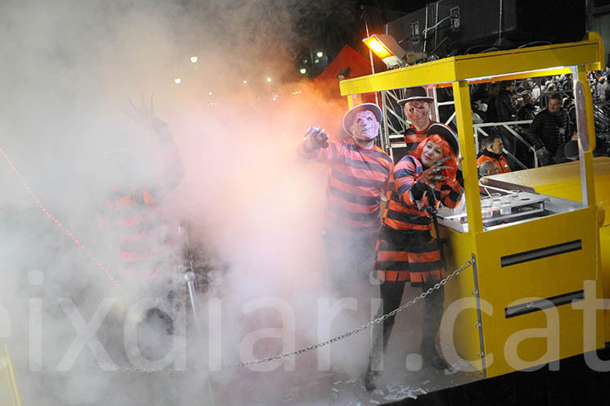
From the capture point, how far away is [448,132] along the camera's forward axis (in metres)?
3.15

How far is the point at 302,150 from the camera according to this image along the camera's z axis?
11.4 feet

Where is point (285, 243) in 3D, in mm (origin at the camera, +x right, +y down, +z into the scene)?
(-230, 463, 5482)

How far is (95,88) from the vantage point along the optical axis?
4.32 metres

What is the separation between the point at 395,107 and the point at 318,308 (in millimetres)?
5877

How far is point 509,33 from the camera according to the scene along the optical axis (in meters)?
2.88

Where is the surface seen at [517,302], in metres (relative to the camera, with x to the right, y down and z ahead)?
(1.30, 0.61, 3.02)

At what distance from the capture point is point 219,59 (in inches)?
236

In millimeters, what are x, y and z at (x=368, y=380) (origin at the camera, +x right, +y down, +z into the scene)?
(393, 1112, 3052)

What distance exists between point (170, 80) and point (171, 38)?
1.45ft

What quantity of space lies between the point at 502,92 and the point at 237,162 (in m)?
4.47

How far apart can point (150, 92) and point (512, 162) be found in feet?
17.2

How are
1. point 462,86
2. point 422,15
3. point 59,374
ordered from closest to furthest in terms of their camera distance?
point 462,86 → point 59,374 → point 422,15

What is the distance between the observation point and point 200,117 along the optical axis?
588 cm

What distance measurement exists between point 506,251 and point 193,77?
4.03m

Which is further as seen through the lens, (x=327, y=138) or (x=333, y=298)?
(x=333, y=298)

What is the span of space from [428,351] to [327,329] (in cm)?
90

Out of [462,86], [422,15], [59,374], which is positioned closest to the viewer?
[462,86]

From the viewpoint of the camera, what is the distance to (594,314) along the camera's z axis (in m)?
3.18

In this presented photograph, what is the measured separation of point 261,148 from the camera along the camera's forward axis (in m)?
5.92

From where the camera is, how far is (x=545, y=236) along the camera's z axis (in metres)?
3.02

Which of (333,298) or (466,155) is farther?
(333,298)
